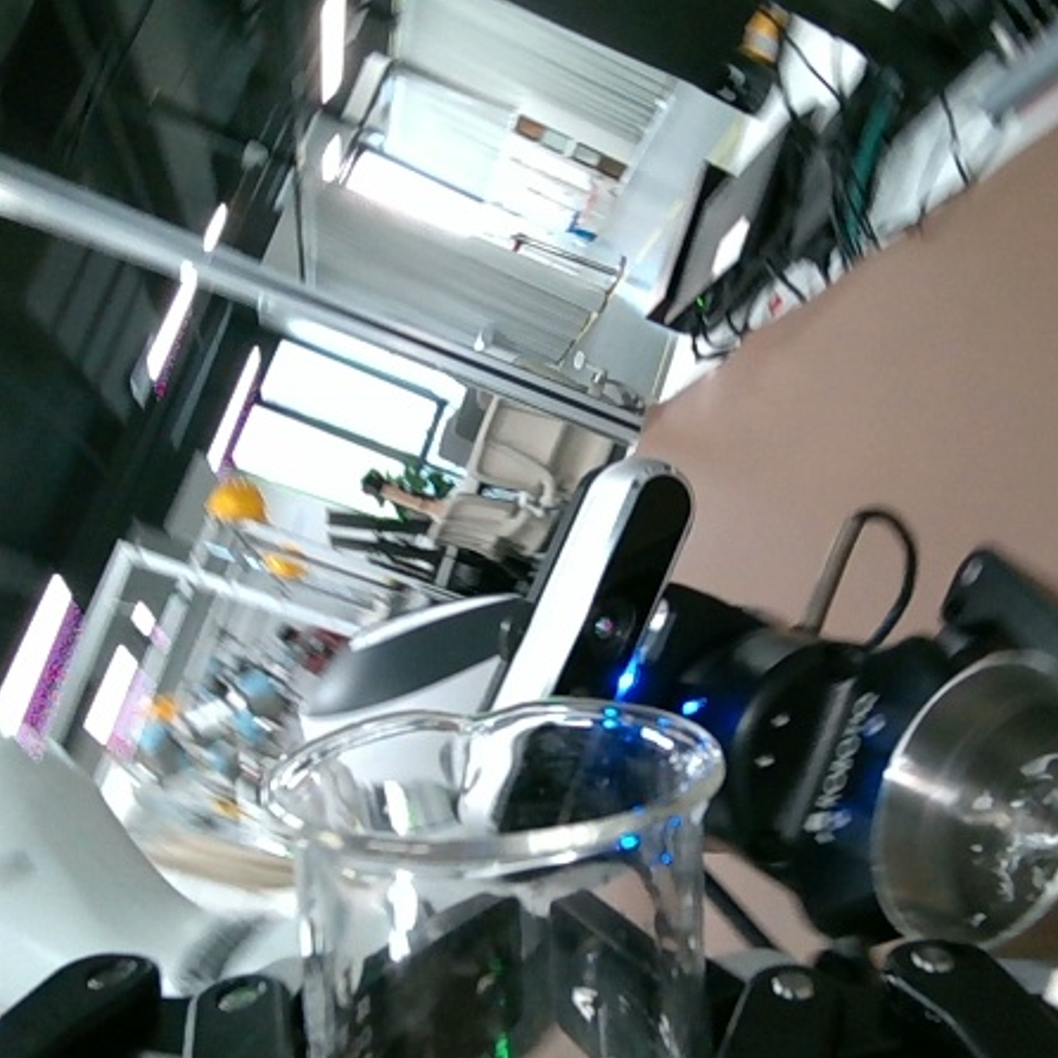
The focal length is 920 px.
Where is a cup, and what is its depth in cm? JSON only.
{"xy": [499, 867], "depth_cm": 9.3}
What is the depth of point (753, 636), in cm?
26.8
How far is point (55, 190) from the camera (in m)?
1.132
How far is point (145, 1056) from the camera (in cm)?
9.9
